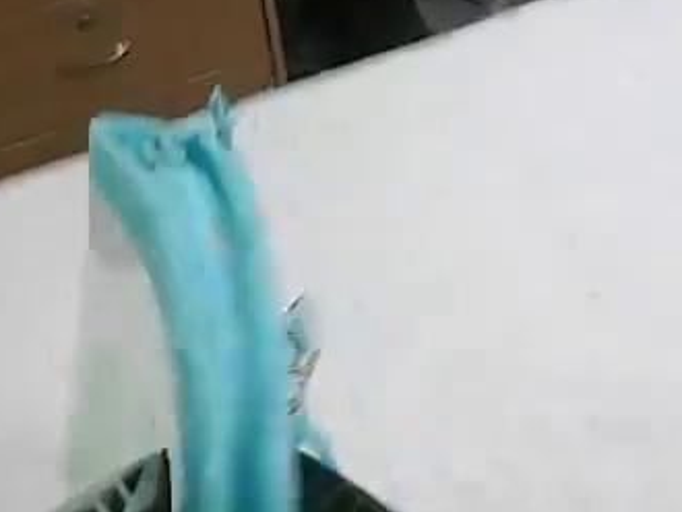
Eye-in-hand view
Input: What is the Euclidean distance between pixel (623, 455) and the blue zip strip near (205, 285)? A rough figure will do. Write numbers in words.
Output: Two hundred sixteen millimetres
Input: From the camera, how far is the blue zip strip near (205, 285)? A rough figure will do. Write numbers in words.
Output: One hundred thirty-six millimetres
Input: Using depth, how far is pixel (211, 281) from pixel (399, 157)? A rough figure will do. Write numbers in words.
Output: Two hundred seventy-three millimetres
